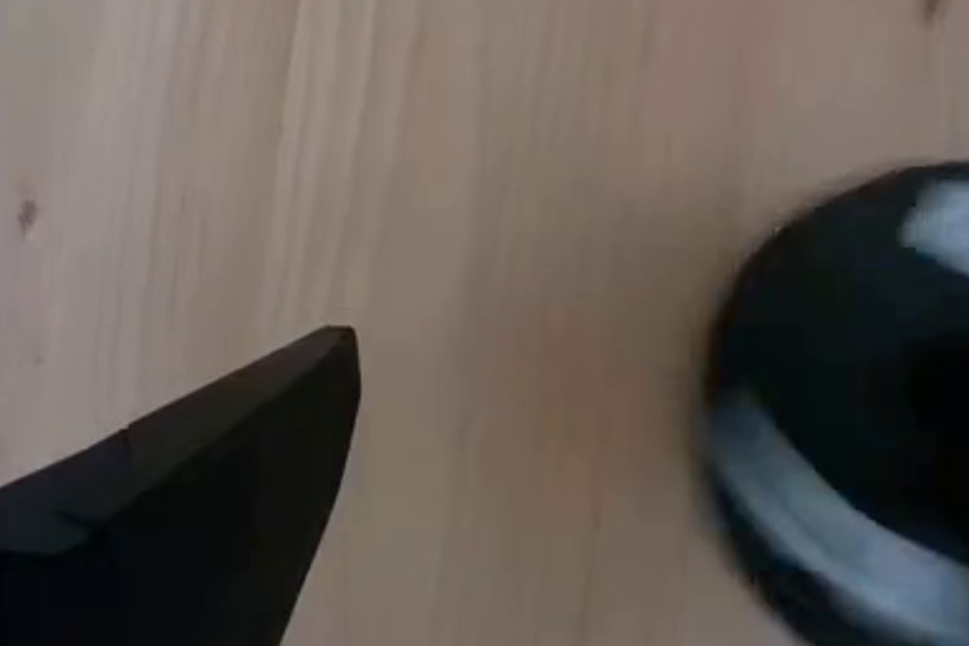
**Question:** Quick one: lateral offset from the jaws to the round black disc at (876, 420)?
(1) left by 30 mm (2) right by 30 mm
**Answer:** 2

